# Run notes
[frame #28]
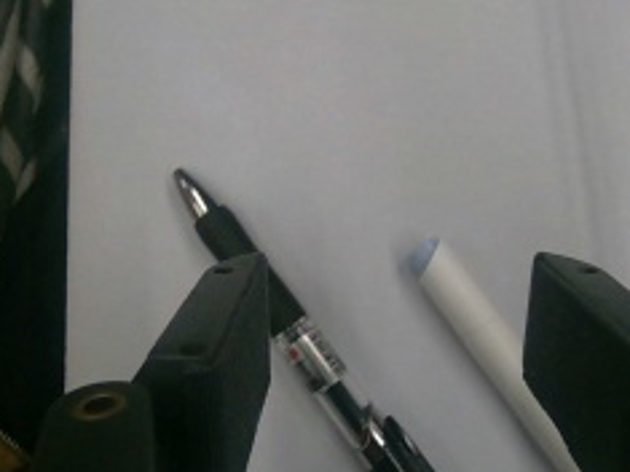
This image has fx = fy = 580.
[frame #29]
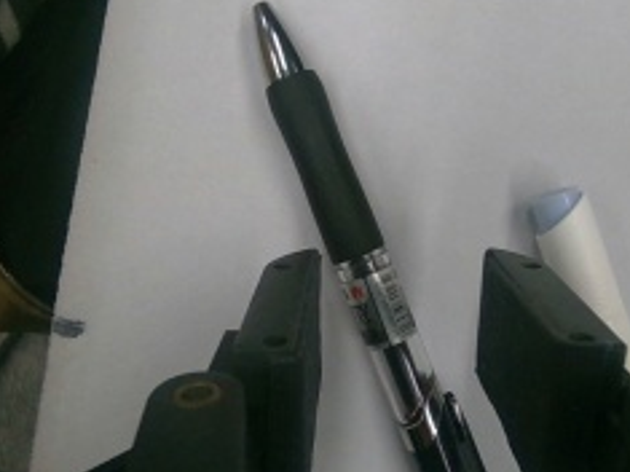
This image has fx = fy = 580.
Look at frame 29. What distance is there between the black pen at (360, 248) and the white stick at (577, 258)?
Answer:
~0.045 metres.
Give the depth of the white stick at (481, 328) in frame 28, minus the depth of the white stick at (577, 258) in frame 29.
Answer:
0.041 metres.
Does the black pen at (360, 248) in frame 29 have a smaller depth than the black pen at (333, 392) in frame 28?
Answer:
Yep.
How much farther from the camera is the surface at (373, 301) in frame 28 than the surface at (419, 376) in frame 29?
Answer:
0.047 metres.
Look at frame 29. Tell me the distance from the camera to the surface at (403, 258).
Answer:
~0.129 metres.
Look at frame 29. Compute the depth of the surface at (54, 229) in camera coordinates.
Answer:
~0.227 metres.
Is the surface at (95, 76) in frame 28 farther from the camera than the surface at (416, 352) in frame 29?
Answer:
Yep.
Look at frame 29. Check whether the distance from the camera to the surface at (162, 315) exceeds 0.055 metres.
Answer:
Yep.
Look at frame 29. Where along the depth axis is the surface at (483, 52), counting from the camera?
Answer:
~0.127 metres.
